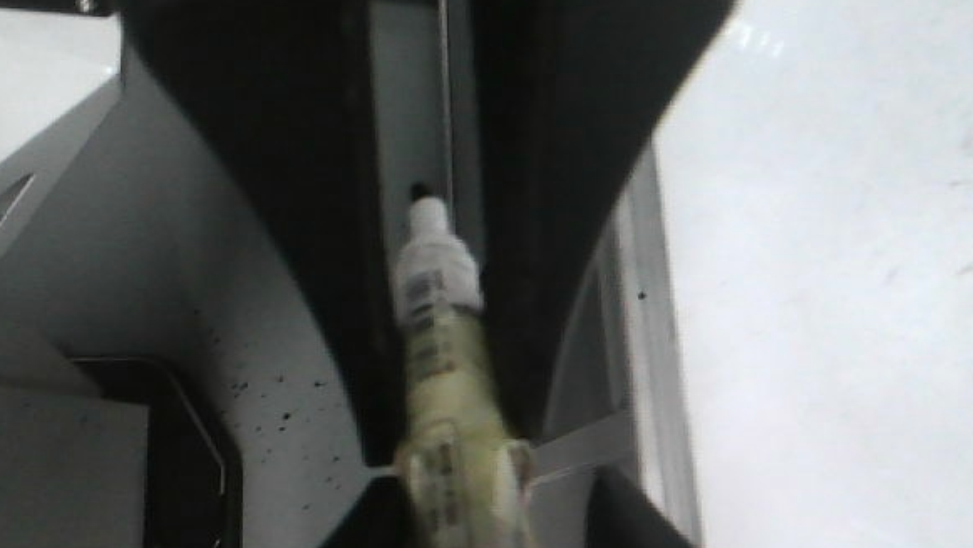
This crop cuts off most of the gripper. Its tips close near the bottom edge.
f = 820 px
The side-to-side move that centers the gripper on the marker at (444, 362) is 1 cm left.
